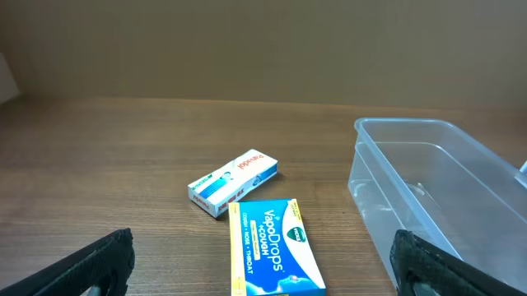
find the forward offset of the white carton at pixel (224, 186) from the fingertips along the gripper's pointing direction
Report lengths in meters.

Still 0.204 meters.

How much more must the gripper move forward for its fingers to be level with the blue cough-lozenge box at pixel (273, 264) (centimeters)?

That'd be 10.0 centimeters.

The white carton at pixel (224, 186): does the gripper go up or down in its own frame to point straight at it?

It's down in the gripper's frame.

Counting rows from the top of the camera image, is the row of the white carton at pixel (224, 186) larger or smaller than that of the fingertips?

The row number is smaller for the white carton at pixel (224, 186).

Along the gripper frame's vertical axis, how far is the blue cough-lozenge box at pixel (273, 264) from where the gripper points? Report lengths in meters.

The gripper should go 0.128 meters down.

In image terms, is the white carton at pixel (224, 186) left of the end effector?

yes

